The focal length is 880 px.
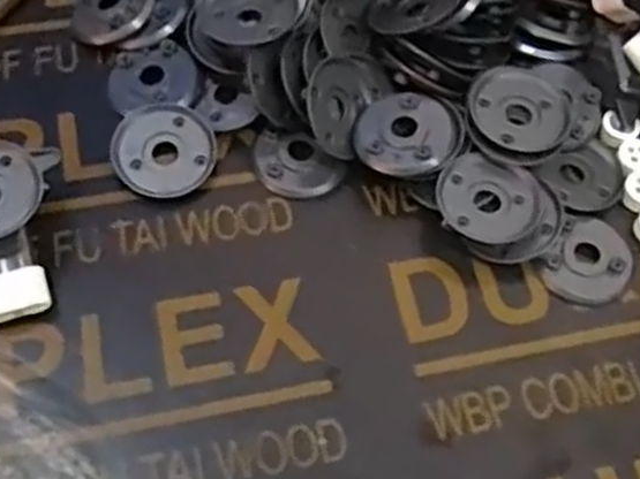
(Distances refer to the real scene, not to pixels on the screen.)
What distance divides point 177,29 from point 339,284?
0.141 meters

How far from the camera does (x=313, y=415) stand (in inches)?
13.07

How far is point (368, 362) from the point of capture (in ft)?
1.130

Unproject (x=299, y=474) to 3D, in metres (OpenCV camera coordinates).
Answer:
(-0.008, 0.085, 0.320)

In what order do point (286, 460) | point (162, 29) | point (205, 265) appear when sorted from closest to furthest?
point (286, 460) < point (205, 265) < point (162, 29)

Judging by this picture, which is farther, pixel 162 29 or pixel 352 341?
pixel 162 29

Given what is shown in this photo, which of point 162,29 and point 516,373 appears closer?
point 516,373

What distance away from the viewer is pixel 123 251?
35.9 centimetres

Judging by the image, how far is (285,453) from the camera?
12.72 inches

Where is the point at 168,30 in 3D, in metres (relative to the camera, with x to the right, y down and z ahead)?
(-0.068, -0.094, 0.399)

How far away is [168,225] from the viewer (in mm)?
366

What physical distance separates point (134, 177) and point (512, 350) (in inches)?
6.72

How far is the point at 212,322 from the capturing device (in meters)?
0.347

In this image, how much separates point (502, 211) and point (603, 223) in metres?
0.050

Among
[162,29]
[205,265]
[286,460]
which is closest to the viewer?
[286,460]

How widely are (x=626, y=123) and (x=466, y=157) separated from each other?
0.270ft

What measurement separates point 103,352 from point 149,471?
4.9 cm

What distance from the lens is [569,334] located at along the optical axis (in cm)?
35.8

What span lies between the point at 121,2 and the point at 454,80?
0.509 feet

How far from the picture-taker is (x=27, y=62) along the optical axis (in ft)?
1.319

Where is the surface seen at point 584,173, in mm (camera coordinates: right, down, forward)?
(116, -29, 389)

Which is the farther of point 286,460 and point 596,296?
point 596,296

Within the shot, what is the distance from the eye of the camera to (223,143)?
1.266ft
